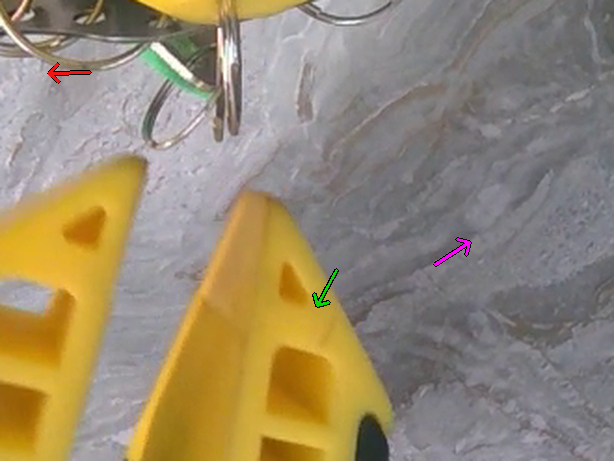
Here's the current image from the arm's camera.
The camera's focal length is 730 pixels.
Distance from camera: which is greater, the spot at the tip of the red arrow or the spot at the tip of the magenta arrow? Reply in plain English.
the spot at the tip of the magenta arrow

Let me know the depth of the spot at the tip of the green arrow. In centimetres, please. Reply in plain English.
I'd estimate 10.8 centimeters.

